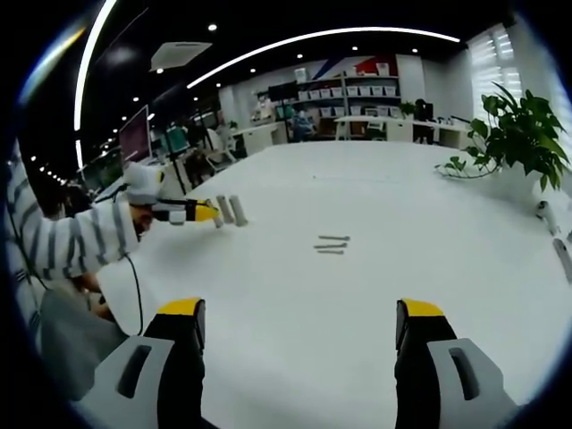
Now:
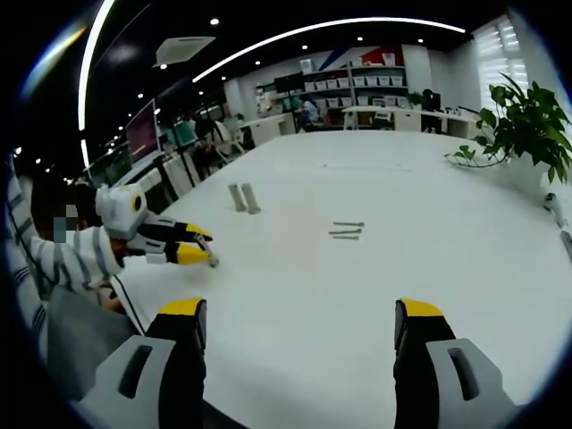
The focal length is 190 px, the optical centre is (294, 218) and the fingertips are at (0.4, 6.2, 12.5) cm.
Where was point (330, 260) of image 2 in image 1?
[315, 274]
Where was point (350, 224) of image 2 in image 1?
[336, 238]
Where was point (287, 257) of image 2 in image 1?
[272, 272]
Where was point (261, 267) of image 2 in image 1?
[247, 282]
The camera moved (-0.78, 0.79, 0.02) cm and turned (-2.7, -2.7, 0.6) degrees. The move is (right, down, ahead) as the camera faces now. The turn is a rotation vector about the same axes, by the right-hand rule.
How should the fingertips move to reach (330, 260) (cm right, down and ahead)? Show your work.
Match in image 1: (315, 274)
Lens distortion: small
Corrected for the turn = (315, 274) rotated by (2.7, 2.7, -0.6) degrees = (324, 264)
Disparity in x = 324 - 330 = -6 px, too small to triangulate
Depth ~ 25.3 cm
Right of the camera ~ 4.9 cm
Down from the camera ~ 5.7 cm
Offset = (right, down, depth) - fingertips = (4.9, 5.7, 25.3) - (0.4, 6.2, 12.5) = (4.5, -0.5, 12.8) cm
If I closed now, would that point be between the fingertips? no
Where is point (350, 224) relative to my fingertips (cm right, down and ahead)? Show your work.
Match in image 1: (336, 238)
Lens distortion: small
Corrected for the turn = (336, 238) rotated by (2.7, 2.7, -0.6) degrees = (345, 229)
Disparity in x = 345 - 350 = -5 px, too small to triangulate
Depth ~ 30.6 cm
Right of the camera ~ 9.3 cm
Down from the camera ~ 1.0 cm
Offset = (right, down, depth) - fingertips = (9.3, 1.0, 30.6) - (0.4, 6.2, 12.5) = (8.9, -5.2, 18.1) cm
If I closed now, would that point be between the fingertips? no
